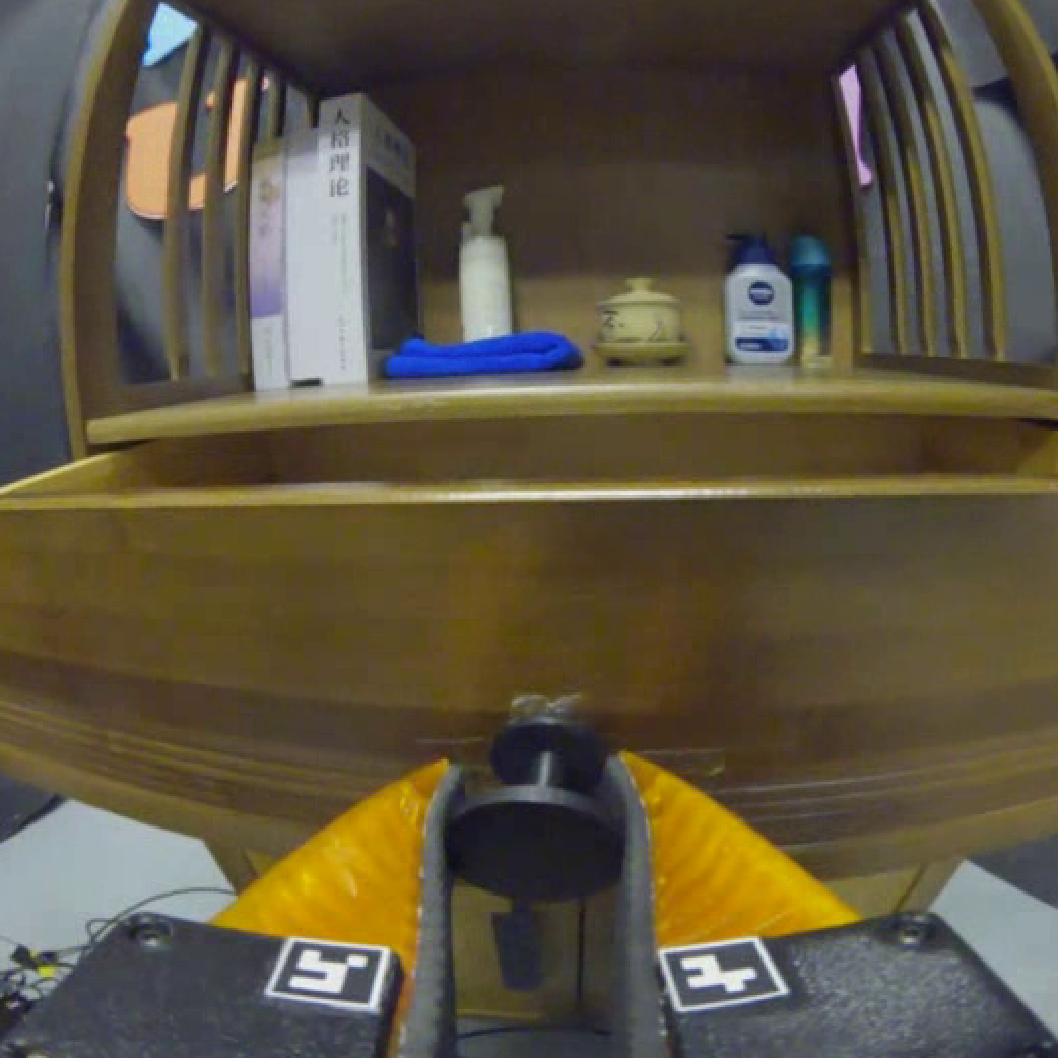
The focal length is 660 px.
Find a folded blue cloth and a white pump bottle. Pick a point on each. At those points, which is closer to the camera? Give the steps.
Folded blue cloth: pixel (482, 356), depth: about 46.2 cm
White pump bottle: pixel (486, 262), depth: about 53.0 cm
Compare the depths: 46.2 < 53.0
Closer: folded blue cloth
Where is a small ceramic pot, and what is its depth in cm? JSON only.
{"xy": [640, 321], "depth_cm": 51.4}
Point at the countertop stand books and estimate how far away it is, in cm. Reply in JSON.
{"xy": [338, 242], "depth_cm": 42.5}
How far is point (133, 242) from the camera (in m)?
0.851
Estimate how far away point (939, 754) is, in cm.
14.4
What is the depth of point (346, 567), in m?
0.138
